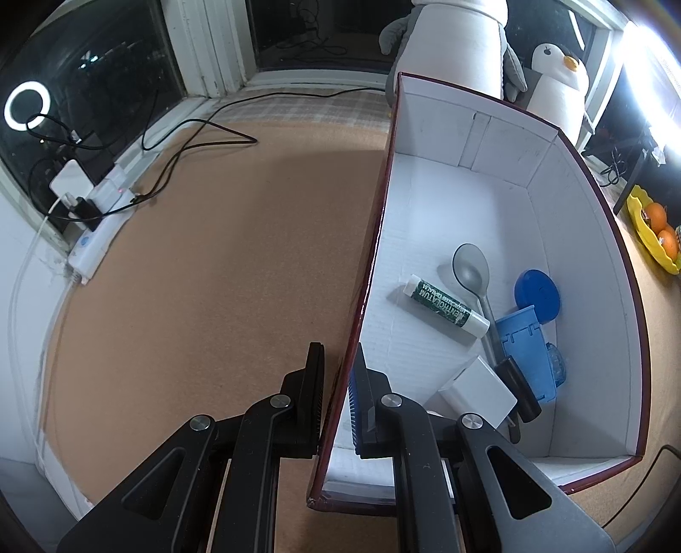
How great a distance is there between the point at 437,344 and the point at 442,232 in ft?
0.34

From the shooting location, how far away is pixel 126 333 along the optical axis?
0.18 m

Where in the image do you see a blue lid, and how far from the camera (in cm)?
[537,294], 17.6 cm

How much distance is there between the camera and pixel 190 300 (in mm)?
195

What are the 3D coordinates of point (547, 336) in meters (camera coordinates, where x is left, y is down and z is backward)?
(-0.186, 0.047, -0.170)

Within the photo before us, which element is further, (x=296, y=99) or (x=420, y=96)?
(x=296, y=99)

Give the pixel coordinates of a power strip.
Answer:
[91, 245]

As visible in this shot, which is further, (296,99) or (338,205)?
(296,99)

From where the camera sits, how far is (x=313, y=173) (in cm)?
25.9

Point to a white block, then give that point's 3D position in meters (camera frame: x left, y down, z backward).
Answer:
(478, 394), at (-0.090, 0.070, -0.136)

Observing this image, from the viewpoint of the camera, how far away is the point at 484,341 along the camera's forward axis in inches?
6.84

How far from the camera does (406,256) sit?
0.681 ft

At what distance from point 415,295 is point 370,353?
5.2 cm

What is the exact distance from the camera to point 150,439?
0.461ft

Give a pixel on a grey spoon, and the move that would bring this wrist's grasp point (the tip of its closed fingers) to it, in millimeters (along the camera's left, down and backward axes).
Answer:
(472,272), offset (-107, -42, -55)

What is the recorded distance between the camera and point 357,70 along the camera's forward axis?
0.37 m

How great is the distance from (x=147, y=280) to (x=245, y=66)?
0.46 metres

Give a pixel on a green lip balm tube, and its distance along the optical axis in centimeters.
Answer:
(446, 306), 17.1 centimeters

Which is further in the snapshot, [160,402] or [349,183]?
[349,183]

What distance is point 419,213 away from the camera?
228 millimetres

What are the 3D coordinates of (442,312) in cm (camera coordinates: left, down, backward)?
(-7.6, 2.1, -17.3)

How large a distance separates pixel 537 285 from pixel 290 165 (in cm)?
27.6
